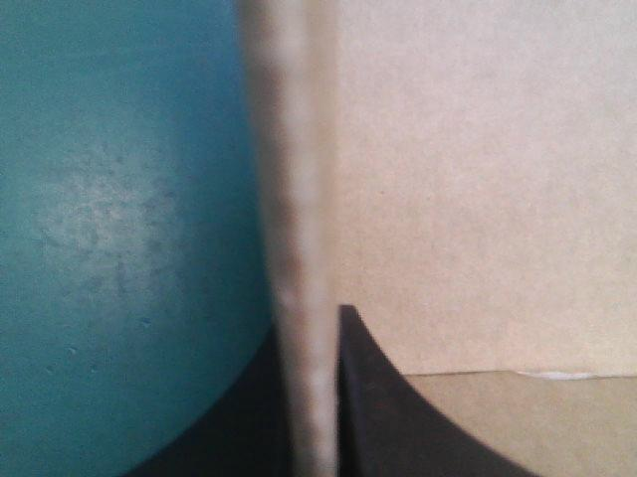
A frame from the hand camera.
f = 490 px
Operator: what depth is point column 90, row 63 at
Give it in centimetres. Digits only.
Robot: 15.9
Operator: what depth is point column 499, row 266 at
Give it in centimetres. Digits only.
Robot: 16.8
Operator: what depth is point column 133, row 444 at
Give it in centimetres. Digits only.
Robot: 18.8
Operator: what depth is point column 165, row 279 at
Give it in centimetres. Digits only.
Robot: 17.4
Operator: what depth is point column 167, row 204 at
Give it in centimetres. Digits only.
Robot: 16.8
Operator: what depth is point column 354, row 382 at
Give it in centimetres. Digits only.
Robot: 8.2
